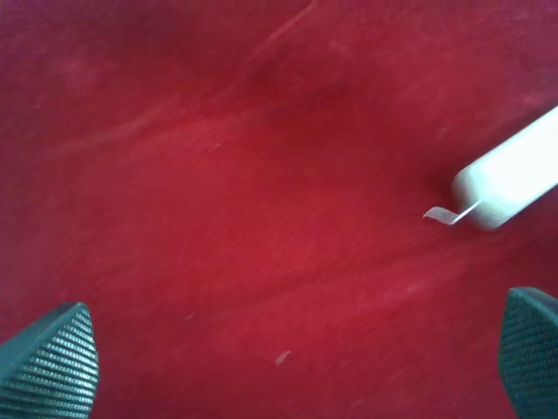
Query: For this image, determine the depth of the white cylinder. Round it.
Result: 40 centimeters
Query: Relative to the gripper, how far over to the left or right is the white cylinder? Round it.
Result: right: 17 centimeters
